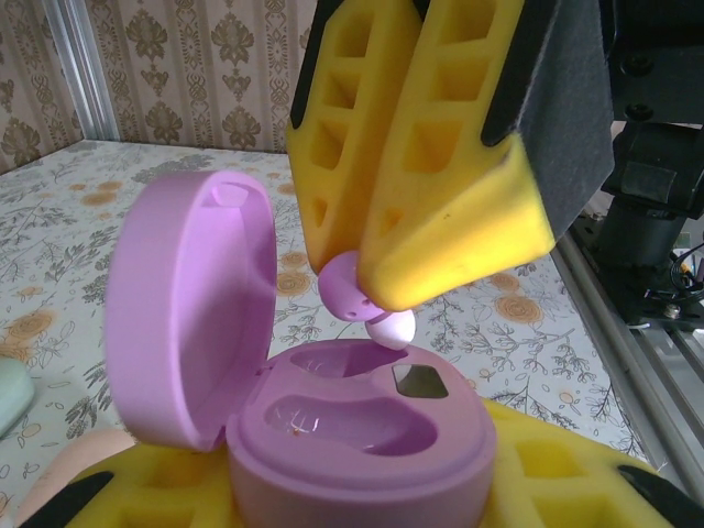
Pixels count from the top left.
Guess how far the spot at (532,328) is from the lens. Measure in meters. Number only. 0.349
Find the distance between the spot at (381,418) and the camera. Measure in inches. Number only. 2.6
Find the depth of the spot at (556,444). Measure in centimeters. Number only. 6.7
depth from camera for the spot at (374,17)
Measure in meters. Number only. 0.089
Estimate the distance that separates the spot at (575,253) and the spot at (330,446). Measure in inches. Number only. 18.0
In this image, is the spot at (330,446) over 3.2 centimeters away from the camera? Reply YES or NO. YES
